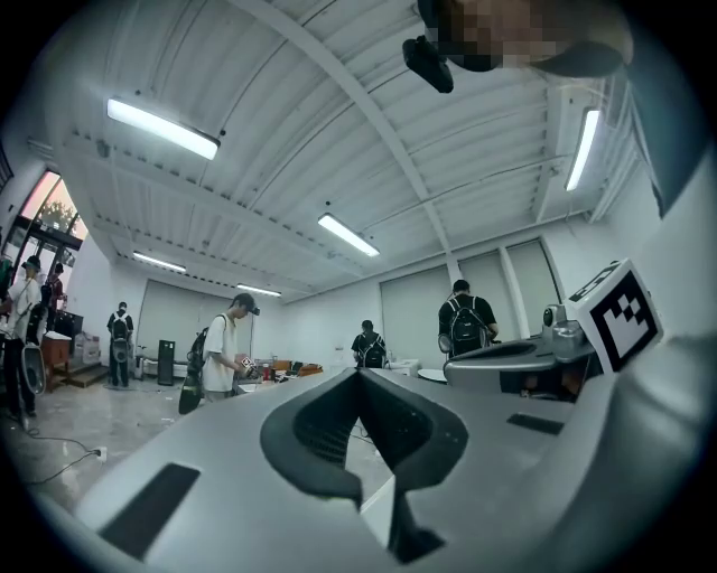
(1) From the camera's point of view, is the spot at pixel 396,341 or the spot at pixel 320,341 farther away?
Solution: the spot at pixel 320,341
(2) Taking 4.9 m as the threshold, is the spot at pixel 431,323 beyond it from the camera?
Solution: nope
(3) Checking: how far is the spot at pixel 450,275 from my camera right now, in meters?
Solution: 3.04 m
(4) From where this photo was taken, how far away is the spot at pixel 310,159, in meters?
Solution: 1.48 m
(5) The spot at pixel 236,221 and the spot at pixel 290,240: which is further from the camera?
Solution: the spot at pixel 290,240
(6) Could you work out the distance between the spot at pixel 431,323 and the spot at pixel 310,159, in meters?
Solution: 3.31 m
